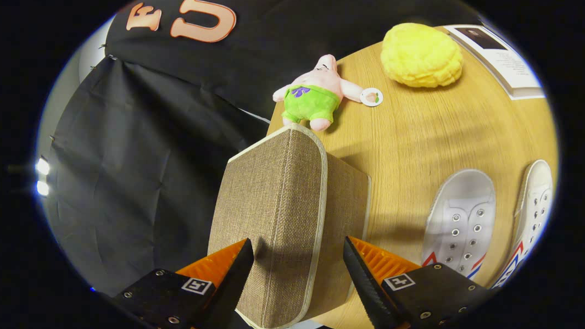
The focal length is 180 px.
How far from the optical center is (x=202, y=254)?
748 millimetres

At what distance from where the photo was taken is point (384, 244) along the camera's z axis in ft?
0.729

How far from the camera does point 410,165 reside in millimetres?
239

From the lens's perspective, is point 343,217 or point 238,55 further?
point 238,55

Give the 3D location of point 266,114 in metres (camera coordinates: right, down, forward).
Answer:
(-0.165, -0.356, 1.074)

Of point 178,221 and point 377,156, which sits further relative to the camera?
point 178,221

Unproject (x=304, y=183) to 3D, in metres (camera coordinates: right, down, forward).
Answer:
(0.011, 0.020, 0.170)

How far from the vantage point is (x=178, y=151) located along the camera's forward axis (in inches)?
30.25

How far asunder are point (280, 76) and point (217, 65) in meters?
0.317

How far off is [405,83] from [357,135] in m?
0.158

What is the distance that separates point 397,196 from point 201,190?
0.843m

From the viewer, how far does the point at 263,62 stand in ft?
2.206

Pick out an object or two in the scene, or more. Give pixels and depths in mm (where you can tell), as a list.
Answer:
- fluffy yellow ball (421, 55): 168 mm
- white booklet (501, 61)
- round light-wood table (424, 132): 233 mm

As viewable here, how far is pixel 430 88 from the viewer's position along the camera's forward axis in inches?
9.09

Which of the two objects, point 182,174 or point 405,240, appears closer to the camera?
point 405,240

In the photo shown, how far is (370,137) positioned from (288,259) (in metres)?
0.286

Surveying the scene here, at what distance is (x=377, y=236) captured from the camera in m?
0.237

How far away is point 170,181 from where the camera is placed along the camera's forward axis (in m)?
0.734
